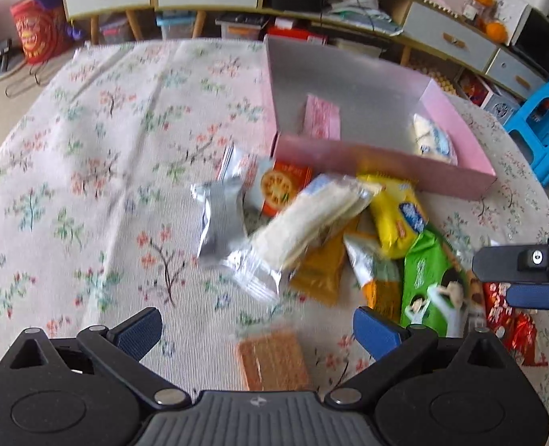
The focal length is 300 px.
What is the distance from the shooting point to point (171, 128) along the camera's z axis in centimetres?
21.4

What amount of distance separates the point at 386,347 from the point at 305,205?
8.7 centimetres

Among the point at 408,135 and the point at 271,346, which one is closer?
the point at 271,346

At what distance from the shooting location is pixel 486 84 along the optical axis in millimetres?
852

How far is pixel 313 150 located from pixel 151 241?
0.371ft

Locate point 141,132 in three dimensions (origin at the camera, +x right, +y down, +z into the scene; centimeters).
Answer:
(-10.2, -7.2, 20.9)

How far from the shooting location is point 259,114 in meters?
0.237

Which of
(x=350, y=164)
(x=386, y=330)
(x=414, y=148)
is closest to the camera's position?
(x=386, y=330)

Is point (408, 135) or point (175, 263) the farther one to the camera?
point (408, 135)

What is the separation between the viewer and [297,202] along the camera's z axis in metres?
0.165

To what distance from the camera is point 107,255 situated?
0.153m

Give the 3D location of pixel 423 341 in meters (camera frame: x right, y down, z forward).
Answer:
(0.048, 0.037, 0.081)

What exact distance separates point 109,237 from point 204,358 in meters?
0.091

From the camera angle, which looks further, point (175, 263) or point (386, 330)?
point (175, 263)

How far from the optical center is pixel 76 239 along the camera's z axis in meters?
0.155

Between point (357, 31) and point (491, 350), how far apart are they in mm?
943

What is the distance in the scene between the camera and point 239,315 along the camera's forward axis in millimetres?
148

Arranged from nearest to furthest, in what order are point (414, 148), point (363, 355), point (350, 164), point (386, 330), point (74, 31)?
1. point (386, 330)
2. point (363, 355)
3. point (350, 164)
4. point (414, 148)
5. point (74, 31)

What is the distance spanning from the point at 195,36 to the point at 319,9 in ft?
1.290

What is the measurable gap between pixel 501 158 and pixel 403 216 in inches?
10.06

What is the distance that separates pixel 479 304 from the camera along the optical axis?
150 millimetres

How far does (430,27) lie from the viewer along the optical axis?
0.696 metres

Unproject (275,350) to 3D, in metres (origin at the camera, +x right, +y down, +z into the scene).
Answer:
(0.001, 0.057, 0.127)
